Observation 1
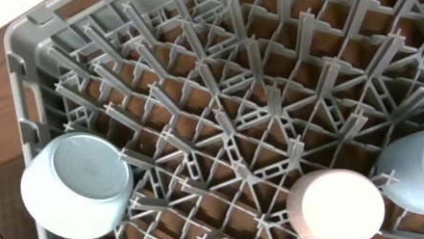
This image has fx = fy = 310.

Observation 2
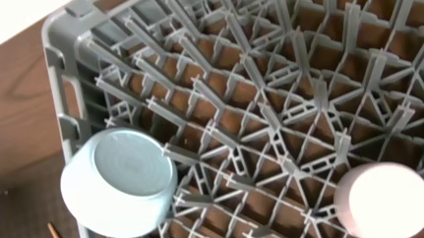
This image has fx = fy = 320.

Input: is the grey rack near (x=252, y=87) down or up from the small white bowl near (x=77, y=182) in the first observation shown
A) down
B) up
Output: B)
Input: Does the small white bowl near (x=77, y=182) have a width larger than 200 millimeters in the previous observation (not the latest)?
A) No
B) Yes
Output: A)
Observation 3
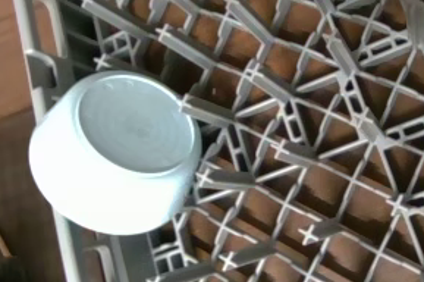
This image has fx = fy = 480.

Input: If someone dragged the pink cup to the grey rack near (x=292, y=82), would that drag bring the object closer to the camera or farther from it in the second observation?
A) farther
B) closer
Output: A)
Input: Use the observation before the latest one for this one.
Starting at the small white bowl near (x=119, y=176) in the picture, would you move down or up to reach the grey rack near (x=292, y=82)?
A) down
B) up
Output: B)
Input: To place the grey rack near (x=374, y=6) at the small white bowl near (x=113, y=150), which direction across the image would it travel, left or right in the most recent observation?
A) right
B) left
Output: B)
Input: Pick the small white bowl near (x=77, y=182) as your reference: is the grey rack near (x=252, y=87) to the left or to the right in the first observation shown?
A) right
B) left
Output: A)
